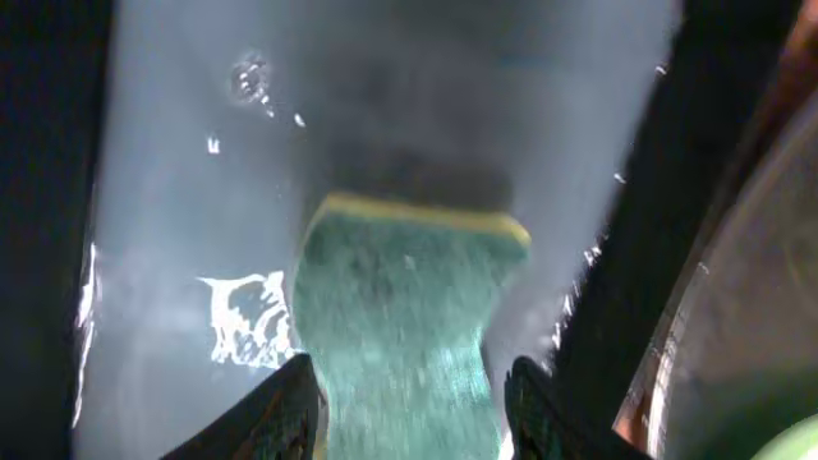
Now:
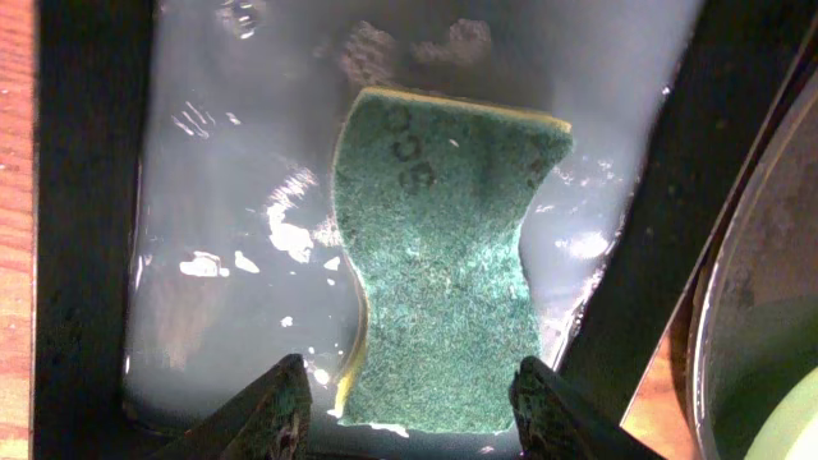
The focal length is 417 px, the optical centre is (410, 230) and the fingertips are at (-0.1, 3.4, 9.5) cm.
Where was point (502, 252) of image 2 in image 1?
[463, 353]
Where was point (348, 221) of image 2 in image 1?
[307, 328]
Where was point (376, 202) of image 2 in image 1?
[334, 312]
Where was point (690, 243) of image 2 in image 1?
[634, 348]
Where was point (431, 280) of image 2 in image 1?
[390, 386]
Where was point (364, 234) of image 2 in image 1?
[324, 342]
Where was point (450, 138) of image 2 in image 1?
[408, 254]
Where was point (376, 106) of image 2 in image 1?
[337, 225]
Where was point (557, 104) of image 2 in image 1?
[515, 203]
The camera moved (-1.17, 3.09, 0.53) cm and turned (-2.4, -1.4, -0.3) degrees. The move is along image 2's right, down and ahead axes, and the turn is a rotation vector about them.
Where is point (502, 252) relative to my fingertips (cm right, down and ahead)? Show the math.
Match in image 1: (463, 353)
Lens distortion: small
Corrected for the turn = (463, 353) rotated by (2.4, 1.4, 0.3) degrees = (472, 335)
Disparity in y = 335 - 252 = 83 px
Pixels from centre = 335 - 230 = 105 px
Depth = (focal length * move down - pixels from centre * move ahead) / disparity = (417 * 3.09 - 105 * 0.53) / 83 = (1288.53 - 55.65) / 83 = 1232.88 / 83 = 14.9 cm
Right of the camera = (x - centre x) * depth / focal length = (502 - 410) * 14.9 / 417 = 3.3 cm
Down from the camera = (y - centre y) * depth / focal length = (252 - 230) * 14.9 / 417 = 0.8 cm
From the fingertips = (right, down, depth) - fingertips = (3.3, 0.8, 14.9) - (-0.1, 3.4, 9.5) = (3.4, -2.6, 5.4) cm
Would closing now pinch that exact spot? no
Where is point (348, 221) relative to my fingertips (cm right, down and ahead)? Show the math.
Match in image 1: (307, 328)
Lens distortion: small
Corrected for the turn = (307, 328) rotated by (2.4, 1.4, 0.3) degrees = (318, 309)
Disparity in y = 309 - 221 = 88 px
Pixels from centre = 309 - 230 = 79 px
Depth = (focal length * move down - pixels from centre * move ahead) / disparity = (417 * 3.09 - 79 * 0.53) / 88 = (1288.53 - 41.87) / 88 = 1246.66 / 88 = 14.2 cm
Right of the camera = (x - centre x) * depth / focal length = (348 - 410) * 14.2 / 417 = -2.1 cm
Down from the camera = (y - centre y) * depth / focal length = (221 - 230) * 14.2 / 417 = -0.3 cm
From the fingertips = (right, down, depth) - fingertips = (-2.1, -0.3, 14.2) - (-0.1, 3.4, 9.5) = (-2.0, -3.7, 4.7) cm
Would closing now pinch that exact spot? no
